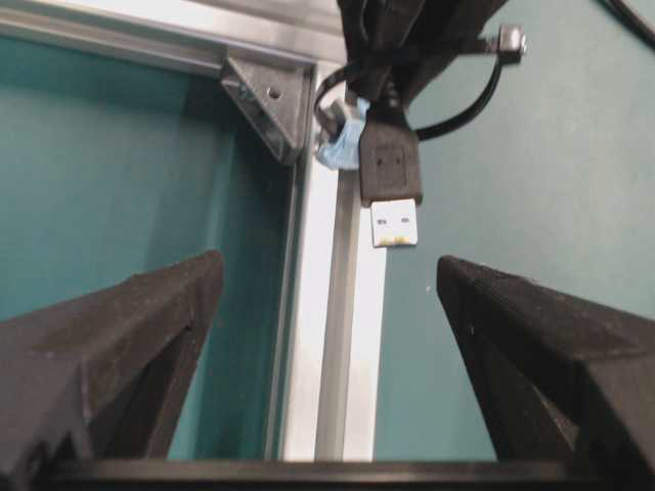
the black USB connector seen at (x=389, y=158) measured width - 15 millimetres.
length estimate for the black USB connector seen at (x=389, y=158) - 40 millimetres.
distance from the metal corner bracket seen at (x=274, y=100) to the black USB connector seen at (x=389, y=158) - 60 millimetres.
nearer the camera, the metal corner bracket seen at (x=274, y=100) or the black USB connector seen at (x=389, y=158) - The black USB connector.
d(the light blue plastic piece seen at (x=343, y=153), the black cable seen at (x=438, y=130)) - 31 millimetres.
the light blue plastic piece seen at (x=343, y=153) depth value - 209 millimetres.
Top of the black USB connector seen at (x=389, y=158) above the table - 72 millimetres.
